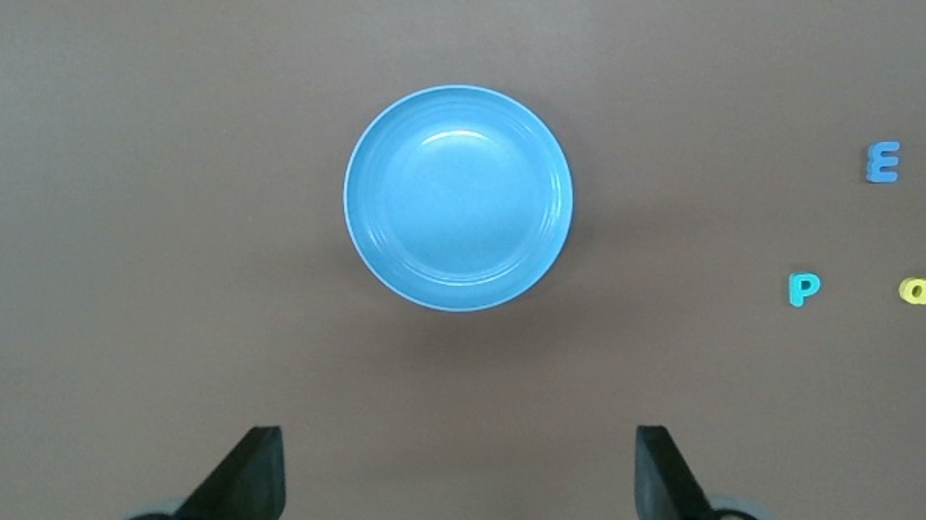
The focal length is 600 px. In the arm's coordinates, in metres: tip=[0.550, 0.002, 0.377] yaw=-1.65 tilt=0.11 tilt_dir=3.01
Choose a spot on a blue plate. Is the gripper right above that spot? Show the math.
Blue plate: pixel (457, 192)
Where the gripper would land: (489, 200)
Offset right in the image ≈ -0.028 m
Offset up in the image ≈ 0.008 m
Image right, in the arm's axes = (cos(yaw), sin(yaw)) = (cos(-1.65), sin(-1.65)) = (-0.079, -0.997)
Image up, in the arm's axes = (-sin(yaw), cos(yaw)) = (0.997, -0.079)
Move = offset right · image right + offset up · image up = -0.028 · (-0.079, -0.997) + 0.008 · (0.997, -0.079) = (0.010, 0.027) m
New position = tip + move = (0.550, 0.002) + (0.010, 0.027) = (0.560, 0.029) m
Length of the move = √(0.010² + 0.027²) = 0.029 m
Lined up (within 0.02 m)? 0.029 ≥ 0.02, so no
